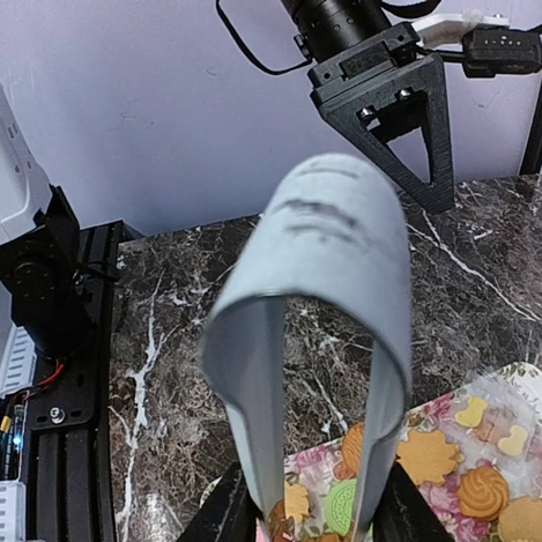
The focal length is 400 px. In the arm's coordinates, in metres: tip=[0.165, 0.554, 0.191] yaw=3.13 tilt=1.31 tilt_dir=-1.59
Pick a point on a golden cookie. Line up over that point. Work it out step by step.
Golden cookie: pixel (524, 519)
Spot straight below the gripper: (315, 479)
Gap right in the picture ≈ 0.144 m
Gap up in the picture ≈ 0.015 m (measured parallel to the ground, though from here the point appears below the landing spot)
Picture right, in the arm's axes = (cos(yaw), sin(yaw)) = (cos(3.13), sin(3.13)) = (-1.000, 0.012)
Picture up, in the arm's axes = (-sin(yaw), cos(yaw)) = (-0.012, -1.000)
Move = gap right * picture right + gap up * picture up = 0.144 * (-1.000, 0.012) + 0.015 * (-0.012, -1.000) = (-0.144, -0.013) m
Target = tip + move = (0.165, 0.554) + (-0.144, -0.013) = (0.021, 0.541) m
Length of the move = sqrt((-0.144)^2 + (-0.013)^2) = 0.145 m
Lined up already (within 0.02 m)? 0.145 >= 0.02, so no
